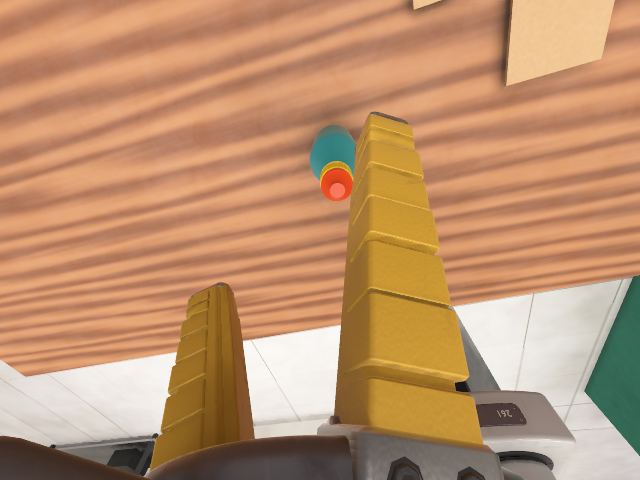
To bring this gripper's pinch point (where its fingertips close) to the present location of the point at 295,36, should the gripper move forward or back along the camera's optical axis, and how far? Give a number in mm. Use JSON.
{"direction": "forward", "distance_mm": 154}

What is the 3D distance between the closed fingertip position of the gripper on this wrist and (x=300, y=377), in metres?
2.117

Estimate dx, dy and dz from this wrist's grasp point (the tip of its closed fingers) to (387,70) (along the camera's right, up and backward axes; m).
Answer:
(0.077, 0.223, -0.168)

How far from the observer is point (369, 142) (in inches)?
3.01

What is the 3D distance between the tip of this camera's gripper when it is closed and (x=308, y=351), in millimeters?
1841

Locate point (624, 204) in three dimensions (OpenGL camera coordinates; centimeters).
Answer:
(46.5, 5.4, -38.5)

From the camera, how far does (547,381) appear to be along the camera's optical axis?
6.230 ft

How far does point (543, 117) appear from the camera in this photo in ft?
1.080

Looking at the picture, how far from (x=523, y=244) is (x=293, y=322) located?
0.448 metres

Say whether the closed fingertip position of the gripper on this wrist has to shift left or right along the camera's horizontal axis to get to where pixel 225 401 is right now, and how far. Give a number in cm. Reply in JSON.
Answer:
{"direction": "left", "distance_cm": 3.7}

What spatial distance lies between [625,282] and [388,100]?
200.5 centimetres

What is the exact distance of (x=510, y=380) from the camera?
1906 mm

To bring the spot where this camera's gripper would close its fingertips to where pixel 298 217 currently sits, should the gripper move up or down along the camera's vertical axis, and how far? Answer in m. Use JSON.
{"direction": "up", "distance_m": 0.052}

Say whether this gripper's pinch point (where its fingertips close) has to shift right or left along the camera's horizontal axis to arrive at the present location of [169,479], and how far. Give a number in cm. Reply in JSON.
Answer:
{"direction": "left", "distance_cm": 2.8}

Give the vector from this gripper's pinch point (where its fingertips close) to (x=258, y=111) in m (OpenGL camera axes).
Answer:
(-0.088, 0.187, -0.195)

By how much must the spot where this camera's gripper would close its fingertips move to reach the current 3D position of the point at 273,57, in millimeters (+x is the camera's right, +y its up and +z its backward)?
(-62, 237, -165)

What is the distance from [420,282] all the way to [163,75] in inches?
16.05

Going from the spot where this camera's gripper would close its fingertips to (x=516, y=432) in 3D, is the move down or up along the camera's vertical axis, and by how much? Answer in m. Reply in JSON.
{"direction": "down", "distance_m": 0.289}

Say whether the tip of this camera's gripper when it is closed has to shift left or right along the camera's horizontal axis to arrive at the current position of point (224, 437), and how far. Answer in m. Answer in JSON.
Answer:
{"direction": "left", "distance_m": 0.034}

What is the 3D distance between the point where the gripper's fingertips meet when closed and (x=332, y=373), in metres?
2.054
